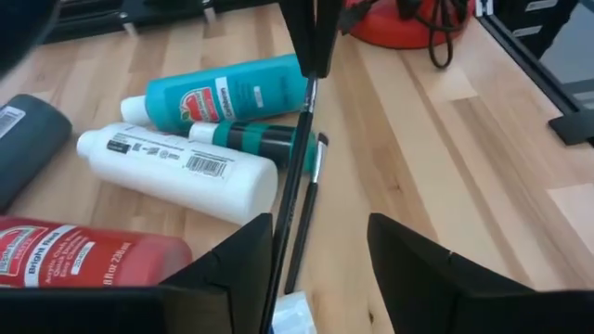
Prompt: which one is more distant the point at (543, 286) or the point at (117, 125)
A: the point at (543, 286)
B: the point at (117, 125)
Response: B

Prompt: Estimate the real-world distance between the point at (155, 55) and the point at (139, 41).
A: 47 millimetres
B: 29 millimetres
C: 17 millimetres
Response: A

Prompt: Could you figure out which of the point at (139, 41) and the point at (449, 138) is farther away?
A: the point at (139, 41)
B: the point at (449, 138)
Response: A

